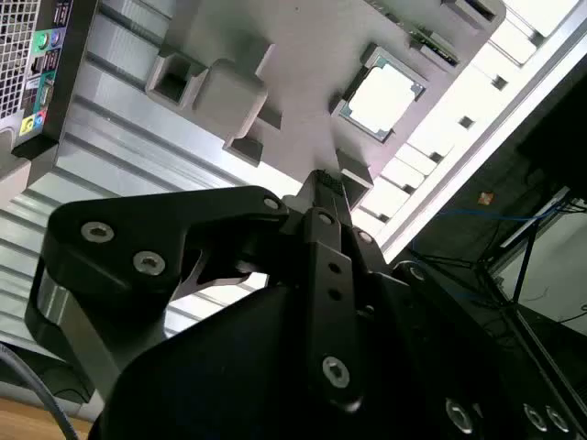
which one closer to camera, the spot at pixel <109, 269> or the spot at pixel <403, 112>? Answer in a sentence.

Of the spot at pixel <109, 269> and the spot at pixel <403, 112>, the shallower in depth is the spot at pixel <109, 269>.

Measure how much further back the spot at pixel <562, 311> is relative to the spot at pixel <555, 217>. Report lengths in cm. Roughly is fine. Answer in a sentence.

The front-to-back separation from the spot at pixel <555, 217> back to the spot at pixel <562, 311> is 26 centimetres.

depth of the spot at pixel <541, 117>
Report lengths in cm. Roughly is fine. Answer in a sentence.

The range from the camera to the spot at pixel <541, 117> is 114 centimetres.

How far is the spot at pixel <562, 311> from the spot at pixel <376, 180> (cm)? Roughly is fine. Answer in a sentence.

Taking depth into account, the spot at pixel <562, 311> and the spot at pixel <376, 180> are 155 centimetres apart.

So which is further, the spot at pixel <516, 204> or the spot at pixel <376, 180>? Answer in a sentence.

Of the spot at pixel <516, 204> and the spot at pixel <376, 180>, the one with the larger depth is the spot at pixel <516, 204>.

Find the distance between the spot at pixel <555, 217> and the spot at pixel <541, 117>. Report lengths in cm. Roughly is fine. Answer in a sentence.

The segment joining the spot at pixel <555, 217> and the spot at pixel <541, 117> has a length of 33 centimetres.

